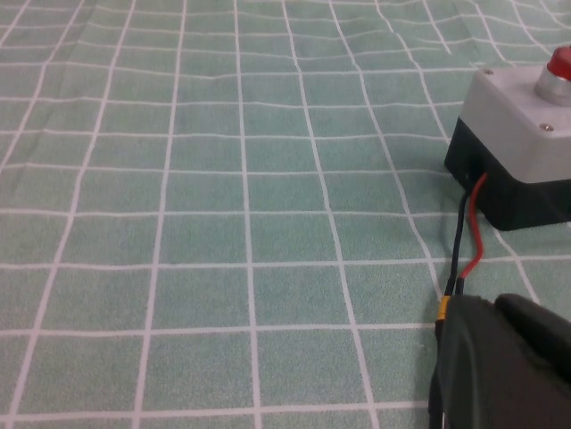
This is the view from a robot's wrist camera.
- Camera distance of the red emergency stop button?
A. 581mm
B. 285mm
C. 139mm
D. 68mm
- B
